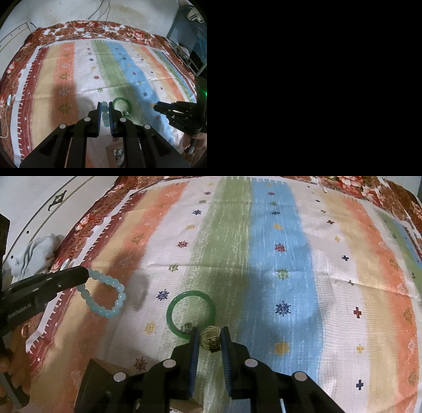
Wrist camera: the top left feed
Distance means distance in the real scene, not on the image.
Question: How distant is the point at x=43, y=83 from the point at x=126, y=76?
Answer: About 36.9 cm

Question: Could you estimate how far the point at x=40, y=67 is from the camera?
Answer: About 30.0 cm

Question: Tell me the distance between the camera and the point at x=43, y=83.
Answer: About 25.7 cm

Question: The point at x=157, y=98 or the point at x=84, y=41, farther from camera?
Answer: The point at x=84, y=41

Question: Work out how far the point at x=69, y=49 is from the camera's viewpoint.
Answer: About 40.9 cm

